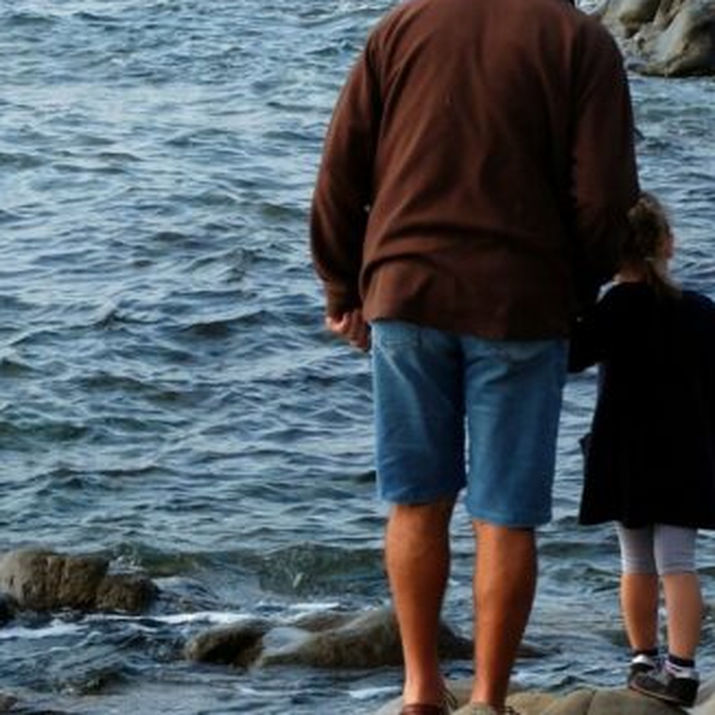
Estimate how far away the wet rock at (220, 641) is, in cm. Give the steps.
Edge pixels: (185, 645), (264, 645)
Actual size ≈ 30.6 cm
Size in pixels = 264 − 185 = 79 px
Focal length ≈ 2700 px
Distance = focal length × actual size / size in pixels = 2700 × 30.6 / 79 = 1045.8 cm
